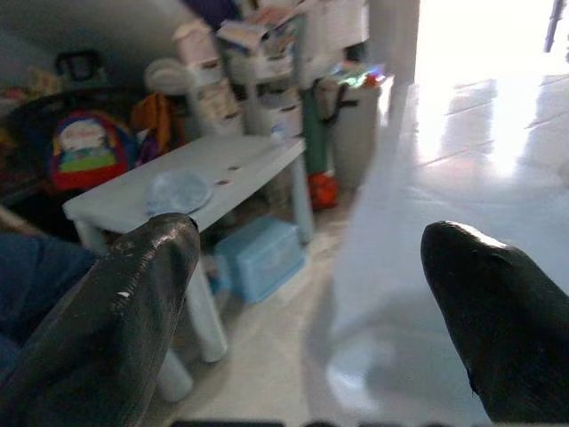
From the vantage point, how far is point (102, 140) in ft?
3.996

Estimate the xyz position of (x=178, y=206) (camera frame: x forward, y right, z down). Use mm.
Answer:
(902, -272, -14)

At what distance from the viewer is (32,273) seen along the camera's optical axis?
2.321ft

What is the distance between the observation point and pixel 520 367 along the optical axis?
64 millimetres

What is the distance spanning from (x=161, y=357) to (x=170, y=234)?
26mm

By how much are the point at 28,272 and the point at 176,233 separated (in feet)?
2.593

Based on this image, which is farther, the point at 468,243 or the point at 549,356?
the point at 468,243

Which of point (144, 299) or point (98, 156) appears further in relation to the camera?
point (98, 156)

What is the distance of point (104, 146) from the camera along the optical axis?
121.2 centimetres

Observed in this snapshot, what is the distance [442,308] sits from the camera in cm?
9.0

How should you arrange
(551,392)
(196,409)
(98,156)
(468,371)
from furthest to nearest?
(98,156) → (196,409) → (468,371) → (551,392)

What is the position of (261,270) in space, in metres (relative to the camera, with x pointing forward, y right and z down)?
(1.166, -0.082, 0.188)

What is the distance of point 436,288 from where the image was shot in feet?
0.302

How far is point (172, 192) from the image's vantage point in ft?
3.145

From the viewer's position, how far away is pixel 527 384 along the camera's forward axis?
0.062 meters

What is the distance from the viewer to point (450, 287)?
8.5 centimetres

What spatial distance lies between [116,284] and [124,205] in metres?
0.990

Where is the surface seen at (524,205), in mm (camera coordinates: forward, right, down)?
(245, 162, -5)

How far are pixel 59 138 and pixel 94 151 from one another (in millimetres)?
119

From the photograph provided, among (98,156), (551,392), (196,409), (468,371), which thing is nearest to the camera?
(551,392)

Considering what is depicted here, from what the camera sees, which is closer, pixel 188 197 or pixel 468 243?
pixel 468 243

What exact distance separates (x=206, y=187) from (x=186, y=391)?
530mm
